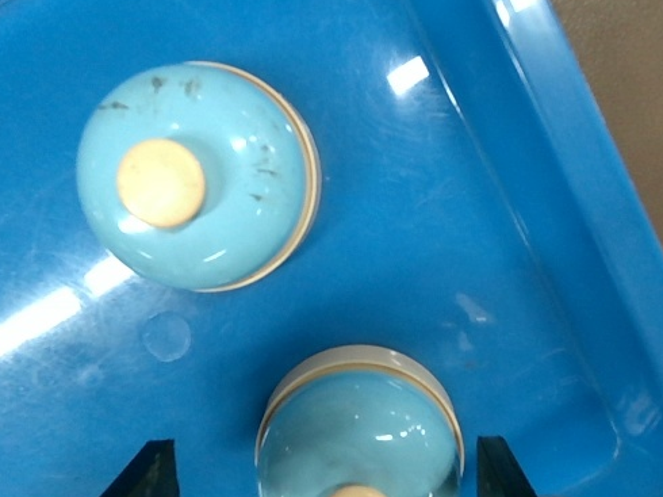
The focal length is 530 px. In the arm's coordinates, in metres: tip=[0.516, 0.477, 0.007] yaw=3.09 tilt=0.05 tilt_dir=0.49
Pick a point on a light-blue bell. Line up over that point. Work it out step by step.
Light-blue bell: at (359, 471)
Going straight down, the gripper lands at: (325, 448)
Offset right in the image ~ 0.011 m
Offset up in the image ~ 0.011 m (measured in the arm's xy plane; from this camera angle, the point appears below the landing spot)
Image right, in the arm's axes = (cos(yaw), sin(yaw)) = (cos(3.09), sin(3.09)) = (-0.999, 0.052)
Image up, in the arm's axes = (-sin(yaw), cos(yaw)) = (-0.052, -0.999)
Move = offset right * image right + offset up * image up = 0.011 * (-0.999, 0.052) + 0.011 * (-0.052, -0.999) = (-0.012, -0.010) m
New position = tip + move = (0.516, 0.477) + (-0.012, -0.010) = (0.504, 0.467) m
Distance to move = sqrt((-0.012)**2 + (-0.010)**2) = 0.016 m
Lined up to begin with (within 0.02 m)? 0.016 < 0.02, so yes
